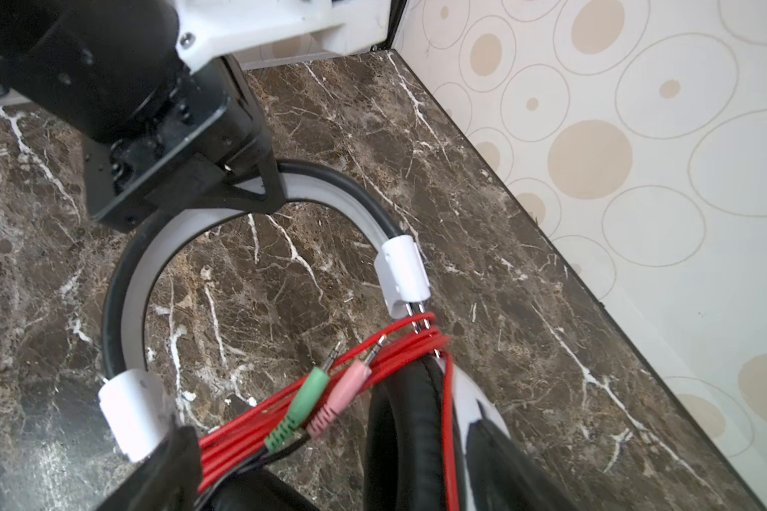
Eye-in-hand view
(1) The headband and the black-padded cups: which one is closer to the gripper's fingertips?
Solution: black-padded cups
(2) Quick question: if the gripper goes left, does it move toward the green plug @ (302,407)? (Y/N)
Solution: Y
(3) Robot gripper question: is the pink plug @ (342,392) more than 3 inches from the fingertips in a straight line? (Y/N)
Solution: N
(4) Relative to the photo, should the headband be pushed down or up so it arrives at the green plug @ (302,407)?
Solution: down
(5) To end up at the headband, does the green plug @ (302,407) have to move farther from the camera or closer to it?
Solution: farther
